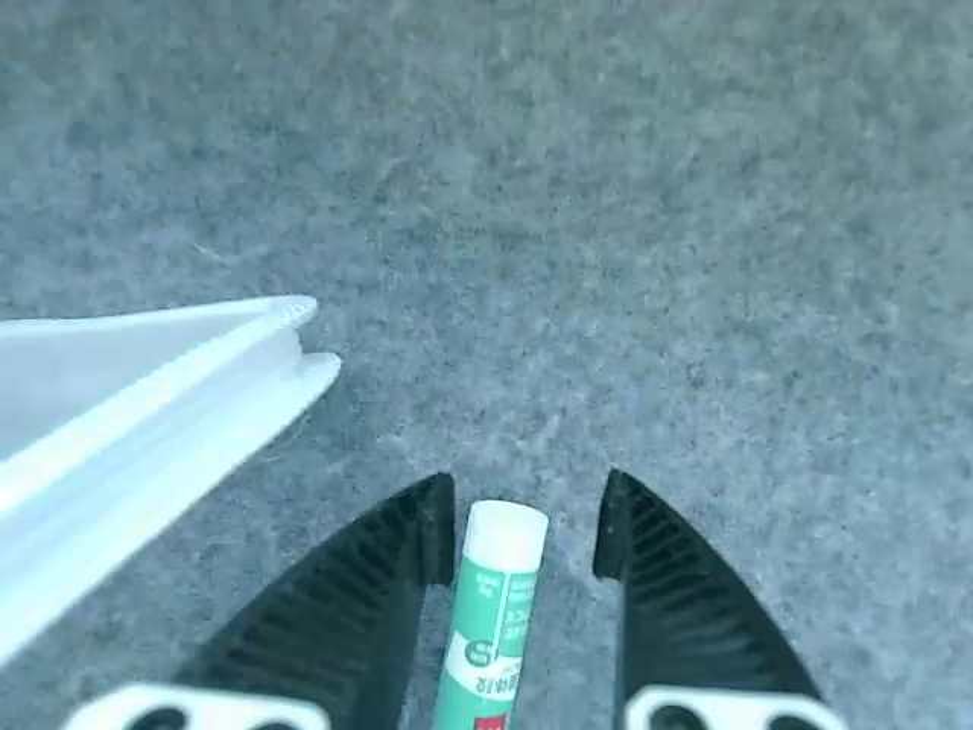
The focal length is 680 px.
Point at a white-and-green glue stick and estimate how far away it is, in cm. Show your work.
Pixel: (490, 624)
Endpoints: (451, 611), (527, 626)
Apparent size = √((527 − 451)² + (626 − 611)²) = 77 px
Actual size ≈ 1.9 cm
Distance from the camera = focal length × actual size / apparent size = 680 × 1.9 / 77 = 16.8 cm
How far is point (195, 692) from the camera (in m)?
0.074
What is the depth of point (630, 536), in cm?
11.1
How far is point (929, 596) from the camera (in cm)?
16.9
